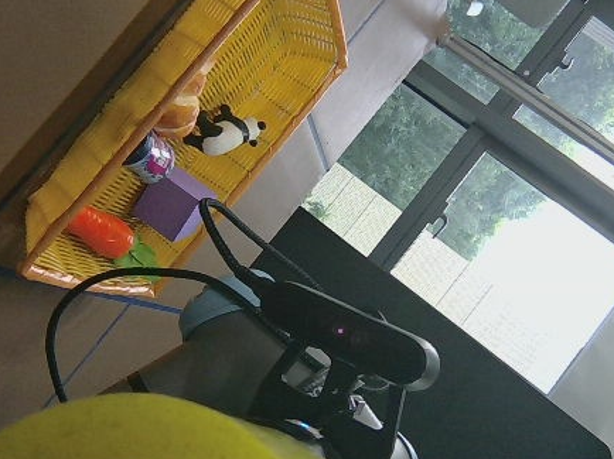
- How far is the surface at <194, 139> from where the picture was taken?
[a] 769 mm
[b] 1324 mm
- a
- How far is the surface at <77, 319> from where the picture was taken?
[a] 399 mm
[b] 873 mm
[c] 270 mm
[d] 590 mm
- b
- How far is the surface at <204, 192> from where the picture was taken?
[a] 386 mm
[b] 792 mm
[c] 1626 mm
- b
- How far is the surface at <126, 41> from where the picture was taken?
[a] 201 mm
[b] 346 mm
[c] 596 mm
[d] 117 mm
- c
